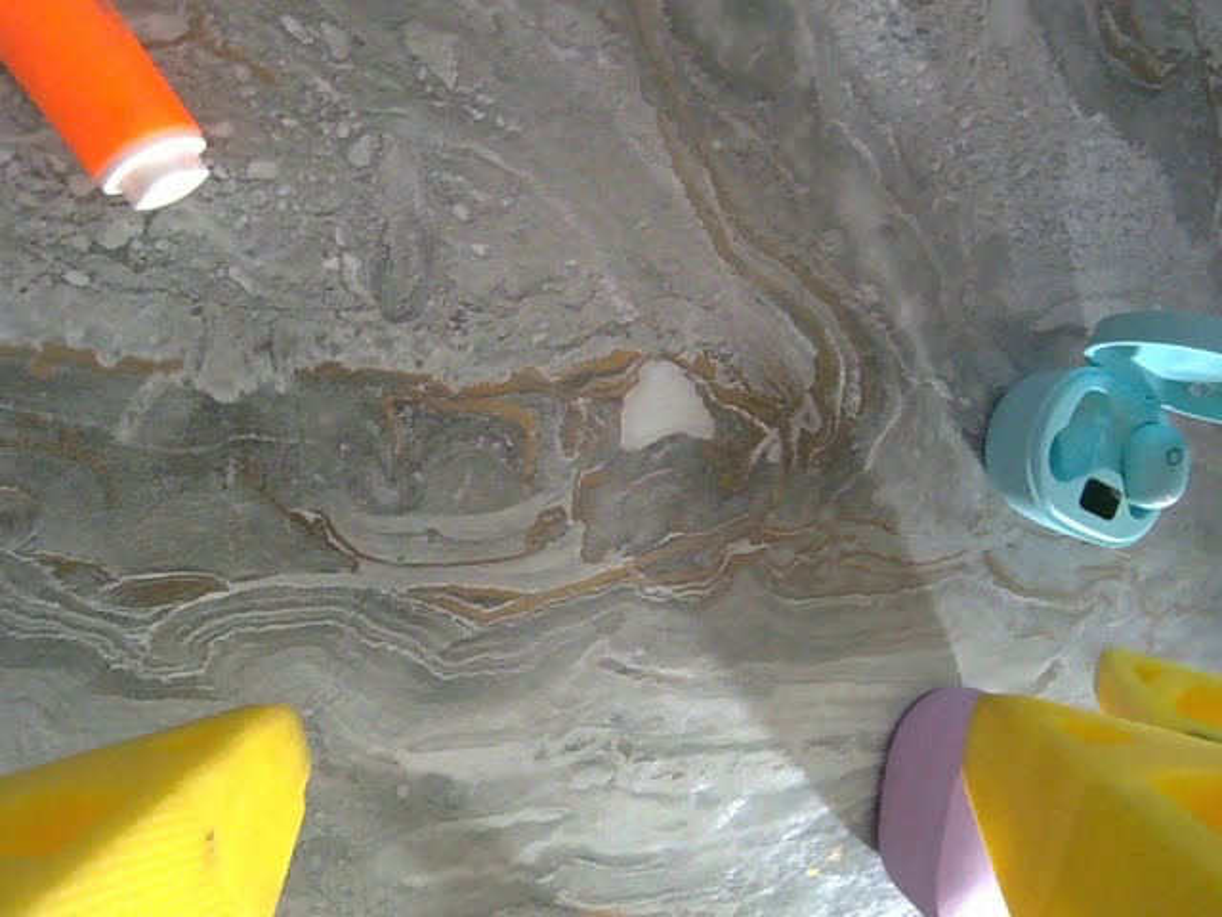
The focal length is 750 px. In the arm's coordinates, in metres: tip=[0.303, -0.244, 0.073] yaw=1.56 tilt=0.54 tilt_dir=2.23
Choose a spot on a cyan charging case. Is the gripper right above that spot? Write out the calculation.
Cyan charging case: pixel (1058, 434)
Spot straight below the gripper: (503, 609)
Gap right in the picture: about 0.135 m
Gap up in the picture: about 0.030 m
Picture right, in the arm's axes = (cos(yaw), sin(yaw)) = (cos(1.56), sin(1.56)) = (0.011, 1.000)
Picture up, in the arm's axes = (-sin(yaw), cos(yaw)) = (-1.000, 0.011)
Move = gap right * picture right + gap up * picture up = 0.135 * (0.011, 1.000) + 0.030 * (-1.000, 0.011) = (-0.029, 0.135) m
Target = tip + move = (0.303, -0.244) + (-0.029, 0.135) = (0.274, -0.109) m
Distance to move = sqrt((-0.029)^2 + 0.135^2) = 0.138 m
Lined up (within 0.02 m)? 0.138 >= 0.02, so no
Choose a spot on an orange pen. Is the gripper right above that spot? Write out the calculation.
Orange pen: pixel (73, 56)
Spot straight below the gripper: (503, 609)
Gap right in the picture: about -0.059 m
Gap up in the picture: about 0.086 m
Picture right, in the arm's axes = (cos(yaw), sin(yaw)) = (cos(1.56), sin(1.56)) = (0.011, 1.000)
Picture up, in the arm's axes = (-sin(yaw), cos(yaw)) = (-1.000, 0.011)
Move = gap right * picture right + gap up * picture up = -0.059 * (0.011, 1.000) + 0.086 * (-1.000, 0.011) = (-0.087, -0.058) m
Target = tip + move = (0.303, -0.244) + (-0.087, -0.058) = (0.216, -0.302) m
Distance to move = sqrt((-0.087)^2 + (-0.058)^2) = 0.105 m
Lined up (within 0.02 m)? 0.105 >= 0.02, so no
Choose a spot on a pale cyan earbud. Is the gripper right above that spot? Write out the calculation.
Pale cyan earbud: pixel (1156, 447)
Spot straight below the gripper: (503, 609)
Gap right in the picture: about 0.161 m
Gap up in the picture: about 0.026 m
Picture right, in the arm's axes = (cos(yaw), sin(yaw)) = (cos(1.56), sin(1.56)) = (0.011, 1.000)
Picture up, in the arm's axes = (-sin(yaw), cos(yaw)) = (-1.000, 0.011)
Move = gap right * picture right + gap up * picture up = 0.161 * (0.011, 1.000) + 0.026 * (-1.000, 0.011) = (-0.024, 0.161) m
Target = tip + move = (0.303, -0.244) + (-0.024, 0.161) = (0.279, -0.083) m
Distance to move = sqrt((-0.024)^2 + 0.161^2) = 0.163 m
Lined up (within 0.02 m)? 0.163 >= 0.02, so no
